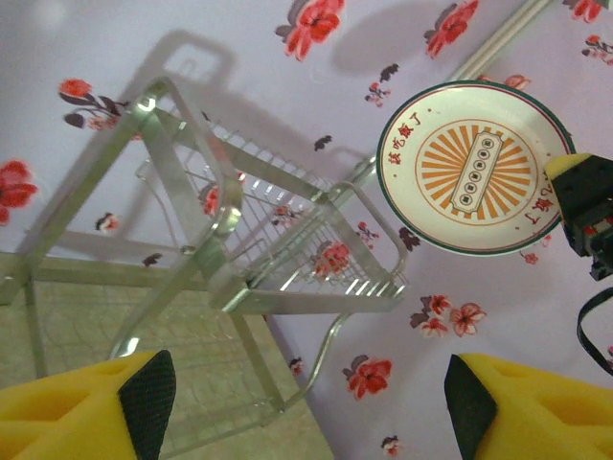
**Find the distance between the spot at pixel (135, 213) and the camera. Answer in a sentence.**
The camera's distance to the spot at pixel (135, 213) comes out to 64.3 cm.

**The spot at pixel (136, 437) or the spot at pixel (425, 353): which one is farther away from the camera? Use a full sentence.**
Of the spot at pixel (136, 437) and the spot at pixel (425, 353), the one with the larger depth is the spot at pixel (425, 353).

**Given the spot at pixel (85, 284) and the spot at pixel (235, 317), return the one closer to the camera. Use a full sentence.**
Of the spot at pixel (85, 284) and the spot at pixel (235, 317), the camera is closer to the spot at pixel (85, 284).

**Give me the depth of the spot at pixel (101, 394). Use a full sentence.**
The estimated depth of the spot at pixel (101, 394) from the camera is 6.8 cm.

**depth of the spot at pixel (482, 23)
Use a full sentence.**
In camera coordinates, the spot at pixel (482, 23) has a depth of 71.7 cm.

**In the actual world, the spot at pixel (482, 23) is how far from the spot at pixel (136, 437)? Use a full sentence.**
The distance from the spot at pixel (482, 23) to the spot at pixel (136, 437) is 86.2 cm.

